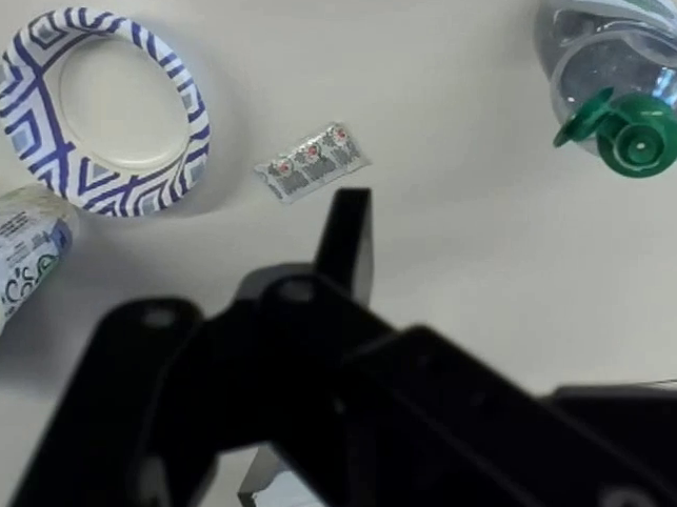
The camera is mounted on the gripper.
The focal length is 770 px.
With respect to the bottle, the blue-patterned paper bowl at x=111, y=185 is positioned to the left in the frame.
the way the cap at x=630, y=122 has to move sideways to be horizontally centred in the shot: left.
The vertical direction in the picture that takes the blue-patterned paper bowl at x=111, y=185 to the bottle is up.
Pushing the blue-patterned paper bowl at x=111, y=185 to the cap at x=630, y=122 moves it, in depth from the camera, closer
Pushing the bottle to the blue-patterned paper bowl at x=111, y=185 moves it, in depth from the camera, farther
